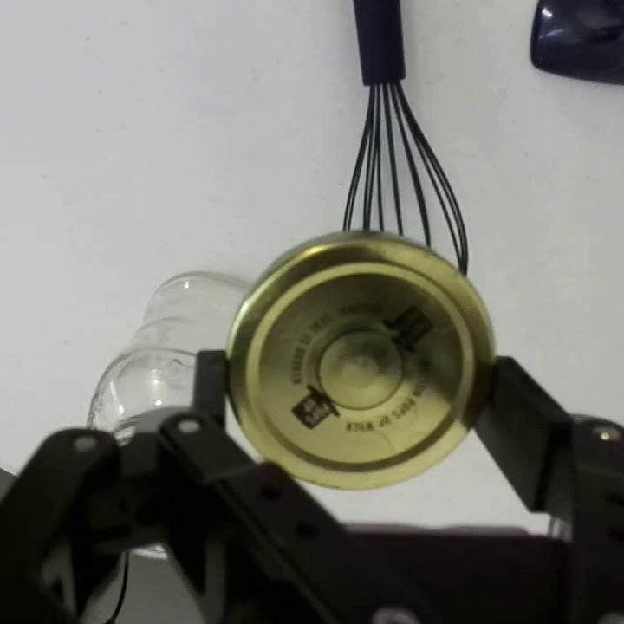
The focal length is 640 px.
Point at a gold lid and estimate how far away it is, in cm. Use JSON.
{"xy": [360, 341], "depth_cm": 15.5}
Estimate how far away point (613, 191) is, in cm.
35.2
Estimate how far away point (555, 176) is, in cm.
35.1
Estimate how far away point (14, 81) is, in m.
0.36
